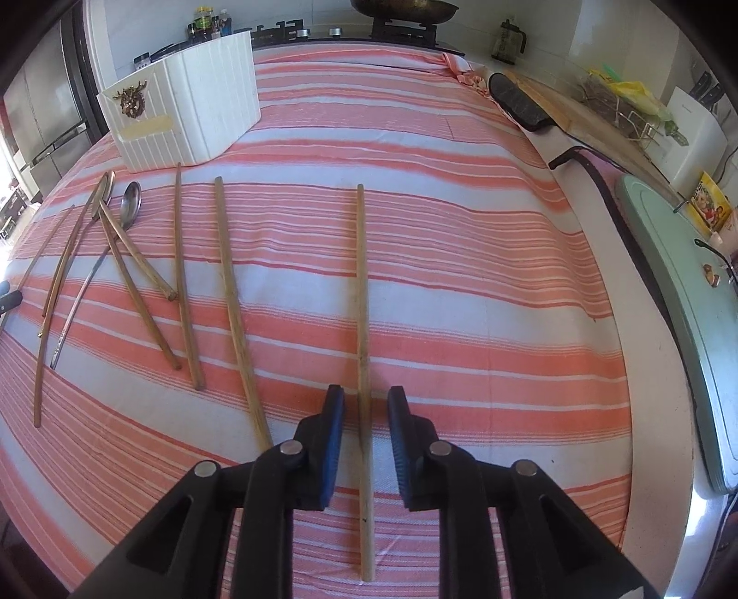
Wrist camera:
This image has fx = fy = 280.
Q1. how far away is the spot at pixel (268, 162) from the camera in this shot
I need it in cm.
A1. 21.5 cm from the camera.

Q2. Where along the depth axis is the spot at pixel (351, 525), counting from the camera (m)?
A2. The depth is 0.098 m.

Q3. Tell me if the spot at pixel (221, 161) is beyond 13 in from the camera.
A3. no

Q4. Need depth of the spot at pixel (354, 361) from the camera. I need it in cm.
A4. Around 13.6 cm.

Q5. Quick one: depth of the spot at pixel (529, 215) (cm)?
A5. Looks like 18.4 cm.

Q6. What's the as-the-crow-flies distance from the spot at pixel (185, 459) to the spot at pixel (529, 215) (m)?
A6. Just about 0.275 m.

